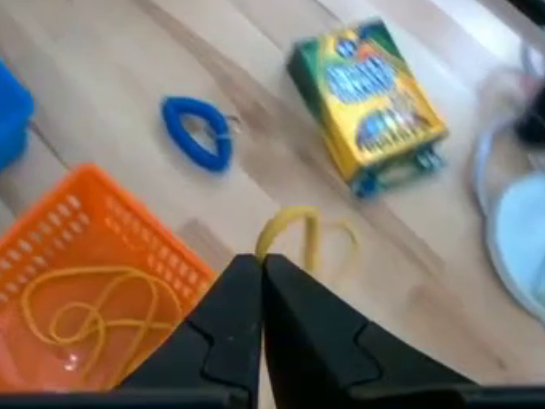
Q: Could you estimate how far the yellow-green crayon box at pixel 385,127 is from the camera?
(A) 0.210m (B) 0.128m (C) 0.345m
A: C
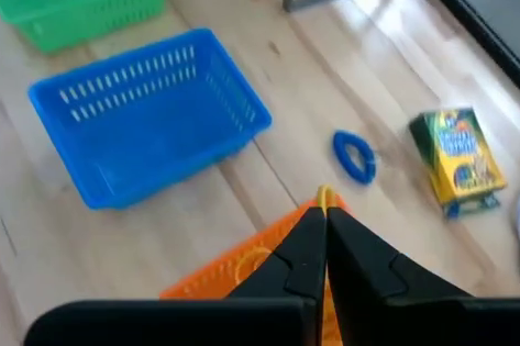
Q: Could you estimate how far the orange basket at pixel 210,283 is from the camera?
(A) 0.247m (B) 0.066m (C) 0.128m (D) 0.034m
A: A
